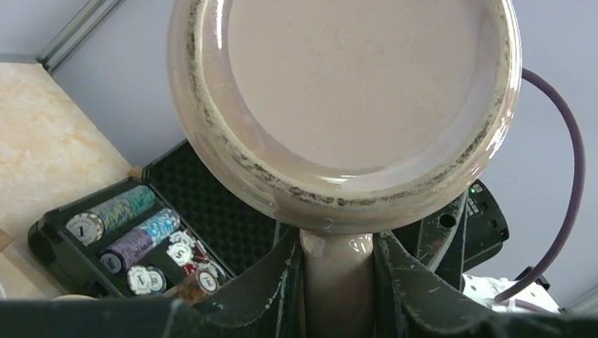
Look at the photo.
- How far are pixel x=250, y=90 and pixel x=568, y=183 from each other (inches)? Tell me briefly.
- Just about 31.3 inches.
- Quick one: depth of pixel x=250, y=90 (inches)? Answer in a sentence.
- Its depth is about 4.0 inches.
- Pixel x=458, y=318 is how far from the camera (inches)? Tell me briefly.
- Close to 2.5 inches.
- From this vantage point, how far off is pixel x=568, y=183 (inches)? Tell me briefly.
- Roughly 28.0 inches.
